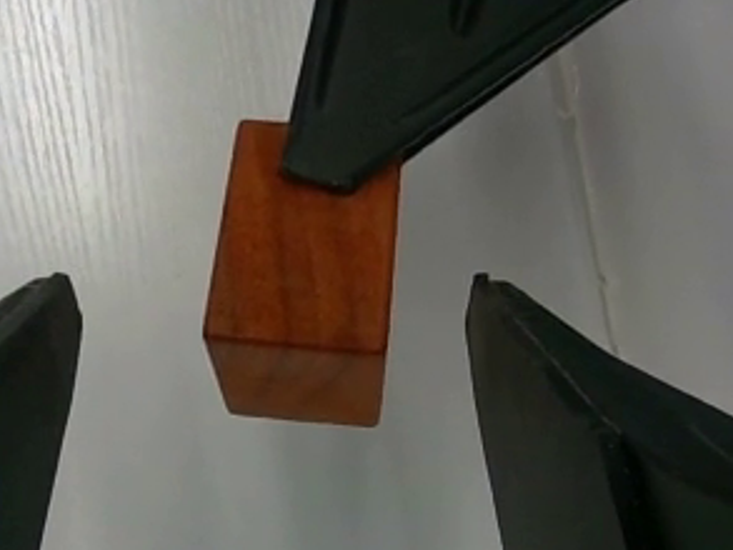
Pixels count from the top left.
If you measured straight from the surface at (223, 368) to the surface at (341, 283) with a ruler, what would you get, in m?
0.026
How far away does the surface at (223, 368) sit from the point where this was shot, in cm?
16.5
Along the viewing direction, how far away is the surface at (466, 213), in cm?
38.8
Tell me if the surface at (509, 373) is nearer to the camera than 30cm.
yep
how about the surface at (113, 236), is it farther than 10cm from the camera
yep
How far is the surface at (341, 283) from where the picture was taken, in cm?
15.7
